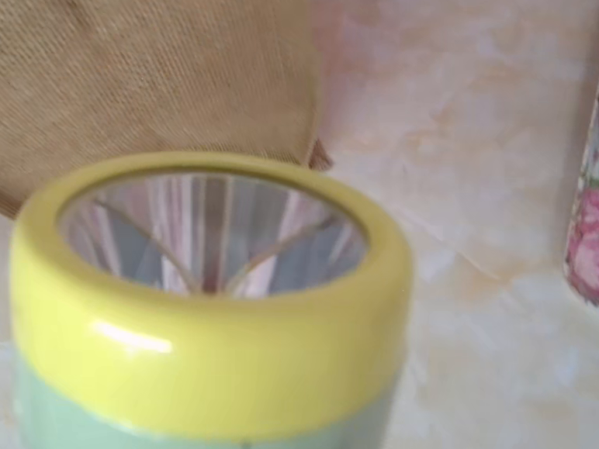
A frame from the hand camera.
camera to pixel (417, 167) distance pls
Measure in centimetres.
38.3 centimetres.
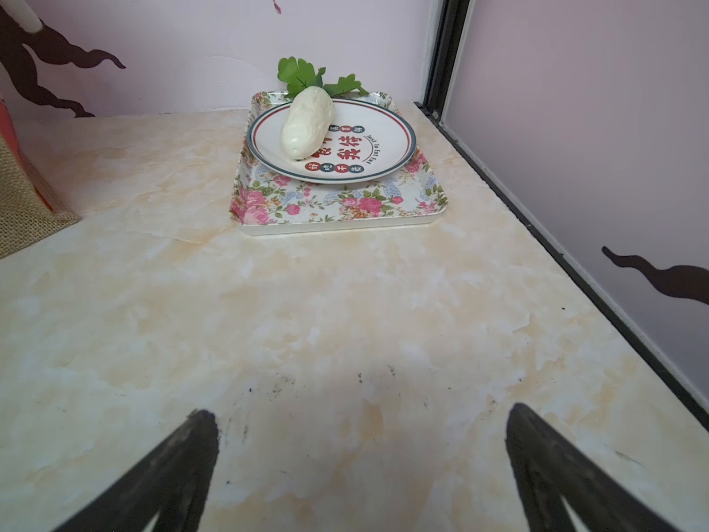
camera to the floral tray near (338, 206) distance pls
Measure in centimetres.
31.3 centimetres.
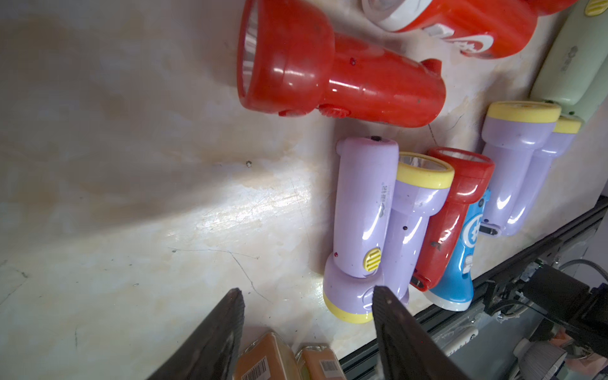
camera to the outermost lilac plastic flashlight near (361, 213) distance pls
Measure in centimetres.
13.4 centimetres.
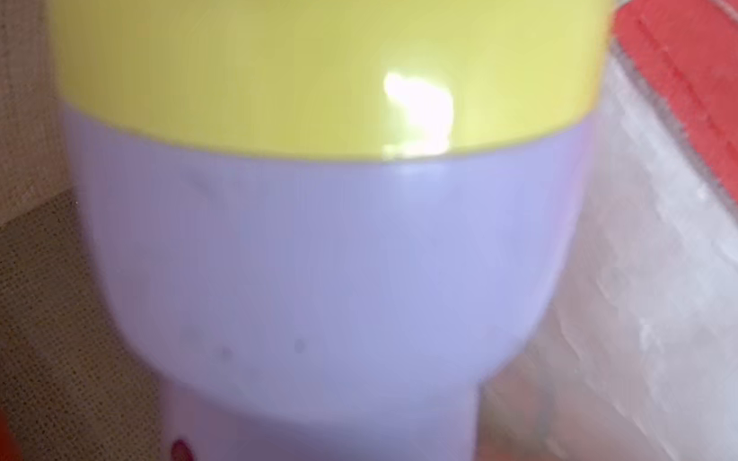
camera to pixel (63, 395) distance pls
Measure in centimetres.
21.0 centimetres.
